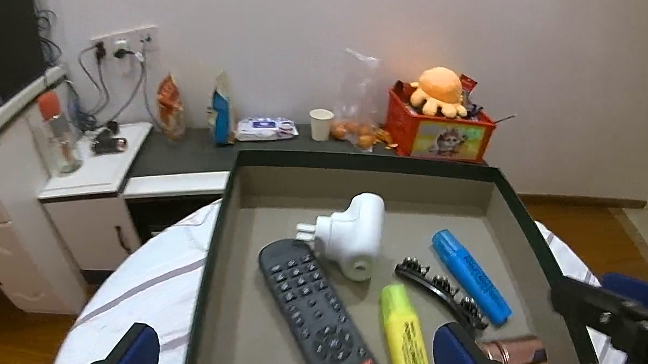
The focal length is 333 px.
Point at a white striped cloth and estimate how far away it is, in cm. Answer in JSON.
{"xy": [151, 307], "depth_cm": 24.8}
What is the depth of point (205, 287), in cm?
20.7
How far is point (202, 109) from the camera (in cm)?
106.2
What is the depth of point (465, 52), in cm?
94.7
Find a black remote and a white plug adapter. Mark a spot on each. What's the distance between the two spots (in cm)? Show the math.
Black remote: pixel (325, 325), depth ≈ 22.4 cm
White plug adapter: pixel (353, 234), depth ≈ 24.4 cm
Offset across the image ≈ 6.7 cm
Depth offset = 24.4 - 22.4 = 2.0 cm
Distance = √(offset across the image² + depth offset²) = √(6.7² + 2.0²) = 7.0 cm
